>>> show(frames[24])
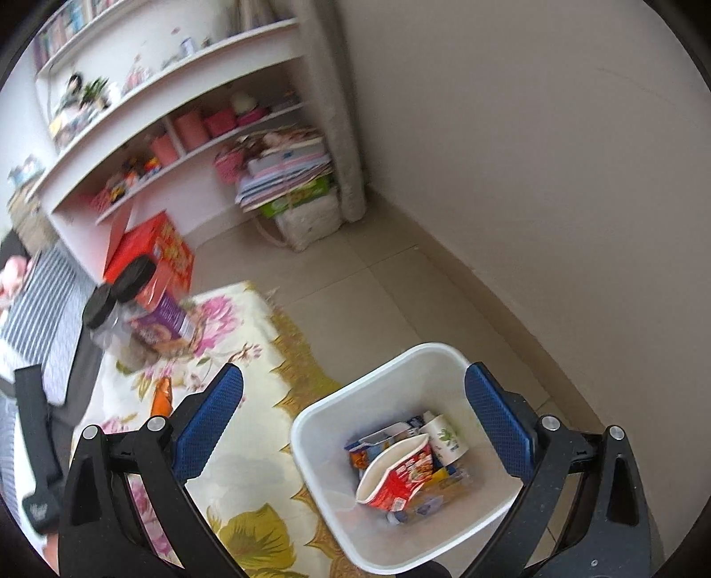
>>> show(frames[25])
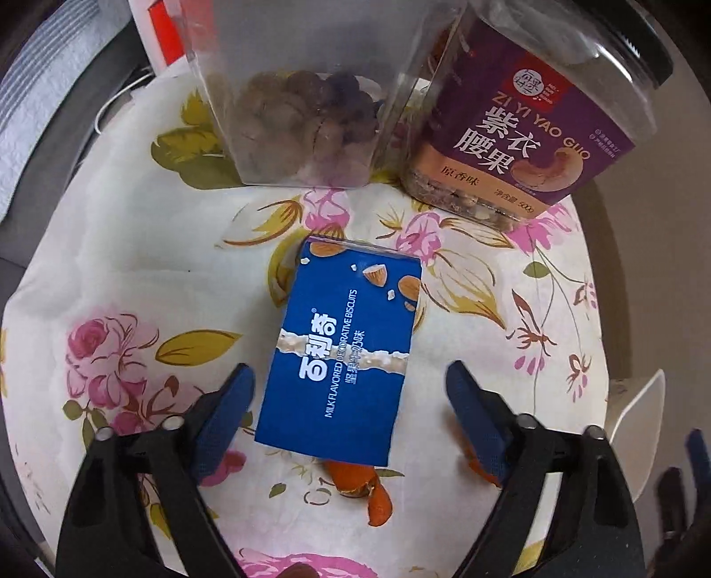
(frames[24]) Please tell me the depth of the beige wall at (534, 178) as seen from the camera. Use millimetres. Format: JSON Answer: {"estimate_mm": 332}
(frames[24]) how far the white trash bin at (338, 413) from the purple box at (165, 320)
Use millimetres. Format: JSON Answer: {"estimate_mm": 285}
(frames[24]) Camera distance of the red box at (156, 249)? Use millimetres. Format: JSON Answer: {"estimate_mm": 788}
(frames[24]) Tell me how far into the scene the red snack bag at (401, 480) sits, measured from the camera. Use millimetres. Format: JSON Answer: {"estimate_mm": 346}
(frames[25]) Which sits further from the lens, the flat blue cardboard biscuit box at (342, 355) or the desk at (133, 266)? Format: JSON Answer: {"estimate": "desk"}
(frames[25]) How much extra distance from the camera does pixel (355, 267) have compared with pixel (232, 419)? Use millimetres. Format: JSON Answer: {"estimate_mm": 35}
